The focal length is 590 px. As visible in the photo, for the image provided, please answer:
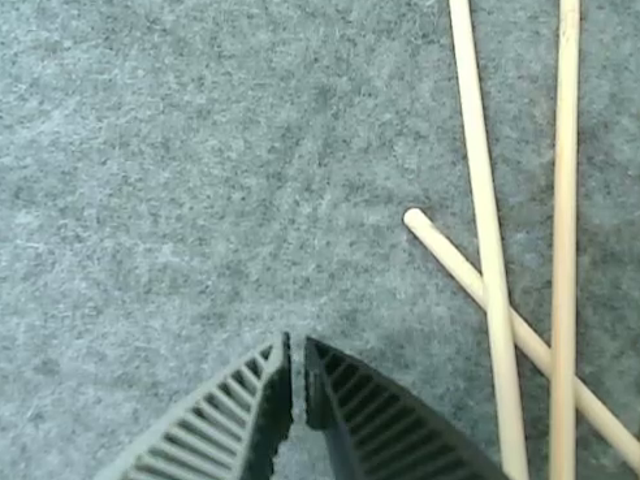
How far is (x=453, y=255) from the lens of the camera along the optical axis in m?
0.152

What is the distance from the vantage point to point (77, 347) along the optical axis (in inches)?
5.86

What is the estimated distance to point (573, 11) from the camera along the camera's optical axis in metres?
0.168

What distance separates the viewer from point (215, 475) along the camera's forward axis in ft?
0.289

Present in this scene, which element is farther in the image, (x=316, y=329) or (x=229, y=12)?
(x=229, y=12)

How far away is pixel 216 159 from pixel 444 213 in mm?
64

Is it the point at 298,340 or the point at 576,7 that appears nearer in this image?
the point at 298,340

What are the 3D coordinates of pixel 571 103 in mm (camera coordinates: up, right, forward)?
(37, 69, 159)

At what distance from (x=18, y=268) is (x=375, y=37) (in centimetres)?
11.6

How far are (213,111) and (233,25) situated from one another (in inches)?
1.09

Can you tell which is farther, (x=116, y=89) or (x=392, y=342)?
(x=116, y=89)

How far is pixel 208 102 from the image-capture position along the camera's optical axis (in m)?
0.167

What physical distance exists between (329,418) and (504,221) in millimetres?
78

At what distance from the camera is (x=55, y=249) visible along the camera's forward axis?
0.512 ft

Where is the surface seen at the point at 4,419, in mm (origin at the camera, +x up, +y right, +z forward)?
(-43, -76, 144)

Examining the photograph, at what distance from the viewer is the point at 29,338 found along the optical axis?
0.491 feet

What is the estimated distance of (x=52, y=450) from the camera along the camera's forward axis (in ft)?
0.465

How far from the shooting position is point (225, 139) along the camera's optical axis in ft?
0.538

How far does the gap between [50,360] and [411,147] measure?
0.356 feet

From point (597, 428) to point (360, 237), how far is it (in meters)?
0.075

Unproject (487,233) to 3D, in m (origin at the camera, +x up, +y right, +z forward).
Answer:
(0.002, 0.043, 0.151)
